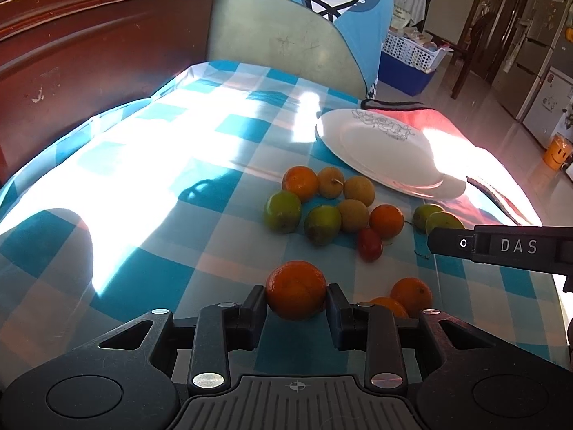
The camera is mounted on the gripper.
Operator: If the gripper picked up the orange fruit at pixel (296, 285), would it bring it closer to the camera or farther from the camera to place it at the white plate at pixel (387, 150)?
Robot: farther
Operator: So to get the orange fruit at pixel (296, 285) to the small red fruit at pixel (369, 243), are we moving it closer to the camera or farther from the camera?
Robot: farther
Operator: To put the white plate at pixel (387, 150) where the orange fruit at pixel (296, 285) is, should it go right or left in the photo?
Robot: left
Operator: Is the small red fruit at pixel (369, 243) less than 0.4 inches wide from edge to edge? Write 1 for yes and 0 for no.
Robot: 0
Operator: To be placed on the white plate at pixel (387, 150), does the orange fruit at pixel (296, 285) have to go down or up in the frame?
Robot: up
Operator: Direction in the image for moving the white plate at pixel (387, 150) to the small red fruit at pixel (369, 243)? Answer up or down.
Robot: down
